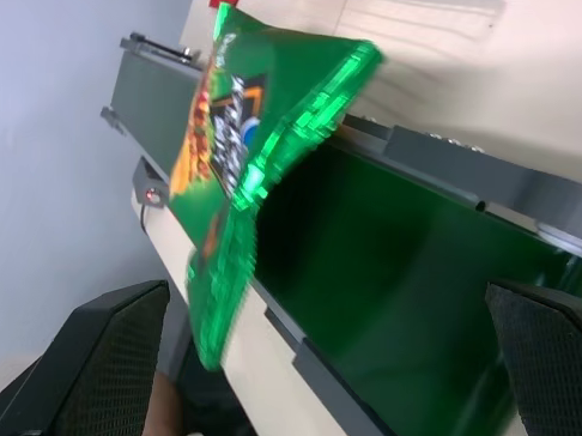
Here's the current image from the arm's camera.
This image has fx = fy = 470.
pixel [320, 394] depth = 7 in
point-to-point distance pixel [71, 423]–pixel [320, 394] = 5 in
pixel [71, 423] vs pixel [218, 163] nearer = pixel [71, 423]
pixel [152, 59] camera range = 20 in
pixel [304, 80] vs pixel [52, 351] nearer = pixel [52, 351]
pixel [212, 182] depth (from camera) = 8 in
